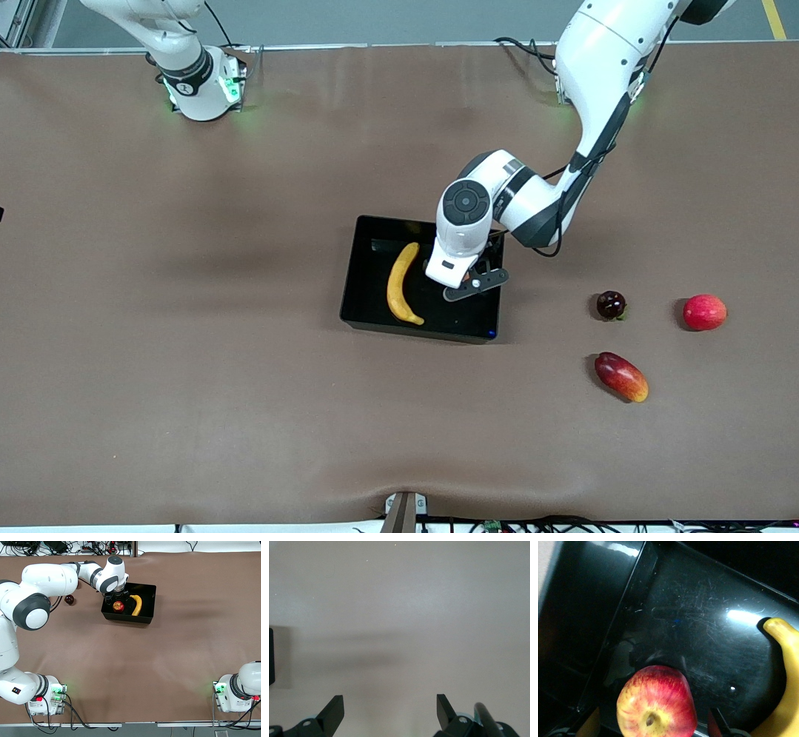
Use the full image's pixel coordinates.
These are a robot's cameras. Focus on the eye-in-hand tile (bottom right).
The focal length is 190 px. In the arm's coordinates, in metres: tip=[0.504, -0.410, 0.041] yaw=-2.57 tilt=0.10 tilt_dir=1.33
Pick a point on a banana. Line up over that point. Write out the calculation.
Banana: pixel (793, 687)
Going straight down, the gripper lands at: (654, 720)
Gap right in the picture ≈ 0.131 m
Gap up in the picture ≈ 0.024 m
Picture right, in the arm's axes = (cos(yaw), sin(yaw)) = (cos(-2.57), sin(-2.57)) = (-0.841, -0.541)
Picture up, in the arm's axes = (-sin(yaw), cos(yaw)) = (0.541, -0.841)
Move = gap right × picture right + gap up × picture up = 0.131 × (-0.841, -0.541) + 0.024 × (0.541, -0.841) = (-0.097, -0.091) m
New position = tip + move = (0.504, -0.410) + (-0.097, -0.091) = (0.407, -0.501) m
Length of the move = √((-0.097)² + (-0.091)²) = 0.133 m
Lined up before the move (within 0.02 m)? 0.133 ≥ 0.02, so no
